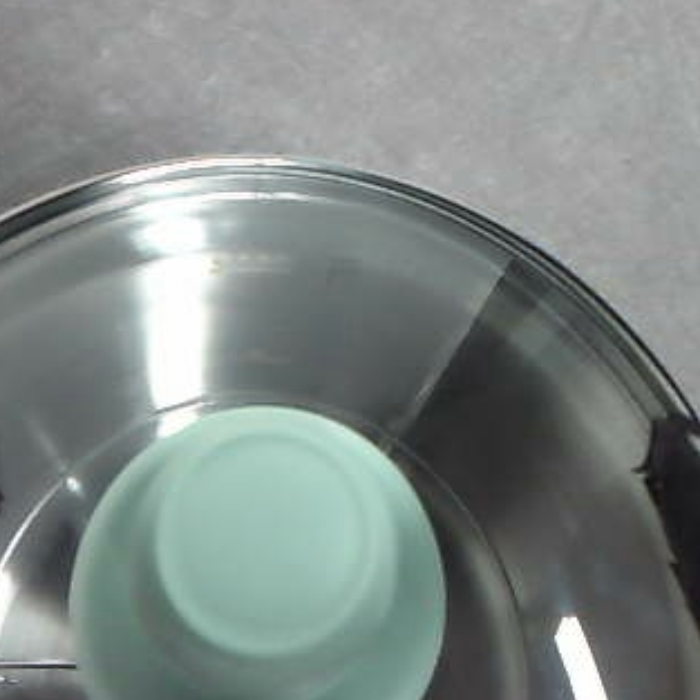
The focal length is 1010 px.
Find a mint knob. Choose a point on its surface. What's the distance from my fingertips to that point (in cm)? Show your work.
Where the fingertips would meet: at (333, 450), depth ≈ 12.3 cm
Mint knob: at (258, 562), depth ≈ 11.7 cm
Ahead = object depth - fingertip depth = 11.7 - 12.3 = -0.6 cm
Right of the fingertips ≈ -0.9 cm
Down from the fingertips ≈ 1.1 cm
Distance = √(ahead² + right² + down²) = √((-0.6)² + (-0.9)² + 1.1²) = 1.5 cm
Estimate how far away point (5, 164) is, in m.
0.36
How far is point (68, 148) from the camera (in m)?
0.36
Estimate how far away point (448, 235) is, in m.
0.19
